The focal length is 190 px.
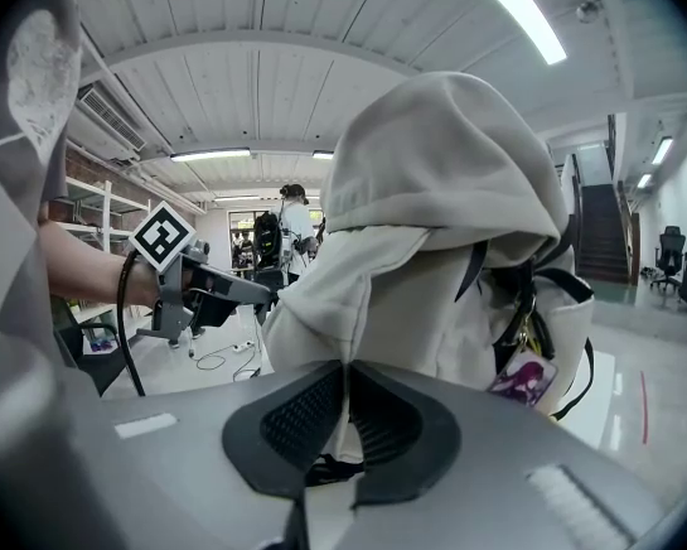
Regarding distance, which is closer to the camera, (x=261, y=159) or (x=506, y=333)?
(x=506, y=333)

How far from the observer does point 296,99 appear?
1.831 m

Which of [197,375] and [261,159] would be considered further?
[261,159]

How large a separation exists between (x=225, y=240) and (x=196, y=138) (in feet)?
10.056

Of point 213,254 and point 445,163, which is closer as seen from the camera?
point 445,163

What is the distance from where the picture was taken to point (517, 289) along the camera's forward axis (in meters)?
0.123

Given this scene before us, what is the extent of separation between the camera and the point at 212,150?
218.9cm

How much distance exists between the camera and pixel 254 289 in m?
0.244

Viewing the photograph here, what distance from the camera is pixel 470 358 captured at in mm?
121

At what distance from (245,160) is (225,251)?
2653mm

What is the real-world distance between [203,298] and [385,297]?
0.736 ft

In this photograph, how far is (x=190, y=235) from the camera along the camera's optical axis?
182mm

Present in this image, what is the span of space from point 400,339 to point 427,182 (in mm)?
109

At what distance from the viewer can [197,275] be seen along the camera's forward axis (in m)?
0.198

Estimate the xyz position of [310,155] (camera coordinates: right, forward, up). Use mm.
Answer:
(-589, 2967, 2087)

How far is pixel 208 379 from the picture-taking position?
4.749 ft

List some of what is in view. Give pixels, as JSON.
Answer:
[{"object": "black cable", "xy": [121, 332]}]

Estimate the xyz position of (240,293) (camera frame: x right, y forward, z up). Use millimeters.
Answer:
(-136, 232, -24)
